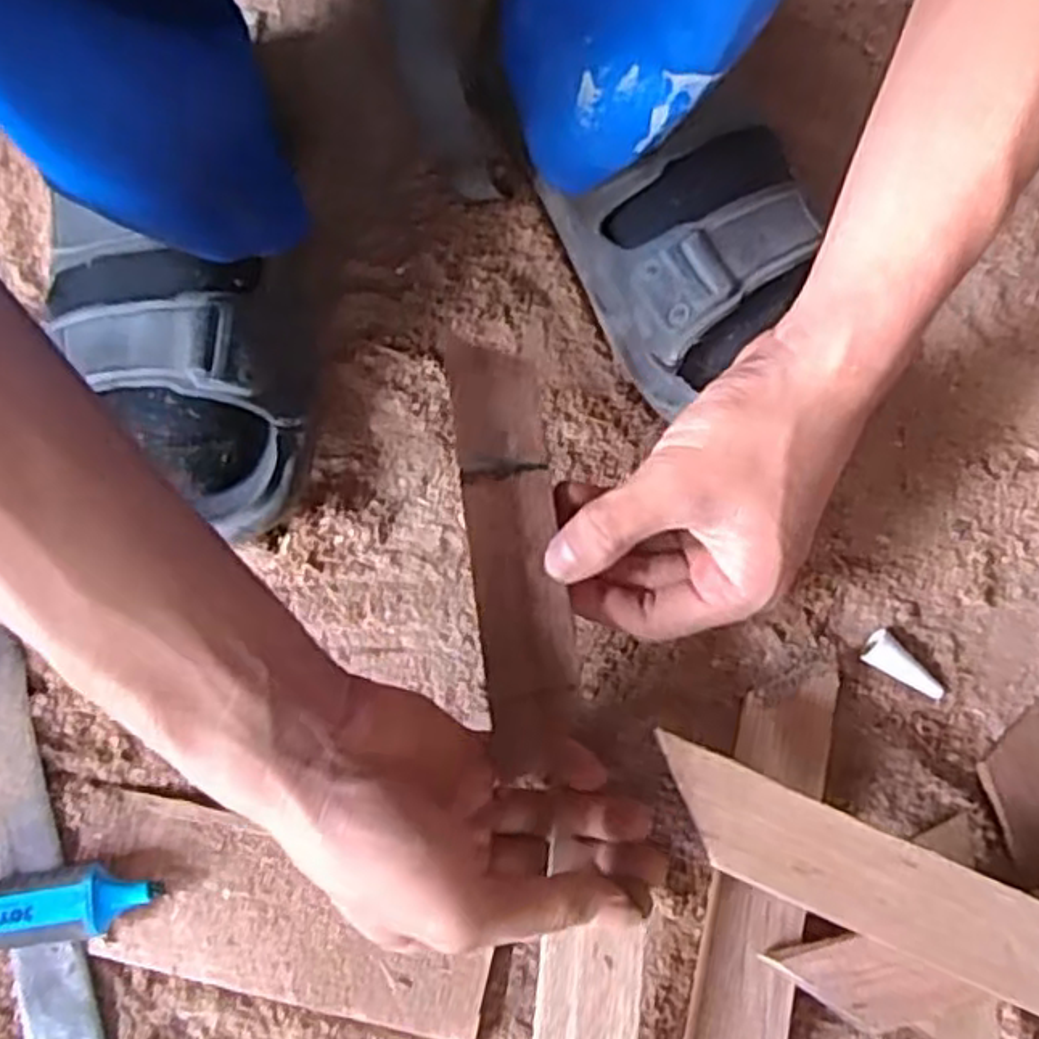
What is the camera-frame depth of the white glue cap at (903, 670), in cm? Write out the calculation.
Edge pixels: (871, 634), (939, 702)
True size parallel to the image plane: about 4.1 cm
Size in the image = sqrt((939 - 871)^2 + (702 - 634)^2) = 96 px
Focal length: about 940 px
Distance from the camera = focal length * true size / size in the image = 940 * 4.1 / 96 = 40.1 cm
